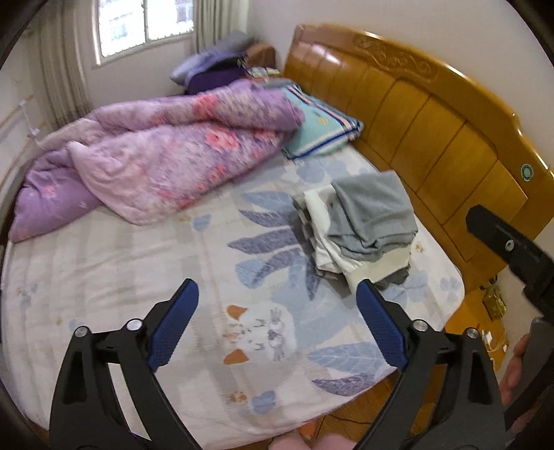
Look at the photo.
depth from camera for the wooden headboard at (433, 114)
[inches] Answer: The depth is 21.3 in.
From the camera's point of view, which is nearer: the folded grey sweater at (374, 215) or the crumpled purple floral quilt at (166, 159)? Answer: Pretty sure it's the folded grey sweater.
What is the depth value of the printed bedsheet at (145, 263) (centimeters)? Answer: 55.0 cm or so.
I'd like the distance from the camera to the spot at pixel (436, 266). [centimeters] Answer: Roughly 57.8 cm.
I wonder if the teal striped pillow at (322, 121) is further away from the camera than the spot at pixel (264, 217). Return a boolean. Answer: true
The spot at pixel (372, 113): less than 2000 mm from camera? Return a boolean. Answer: true
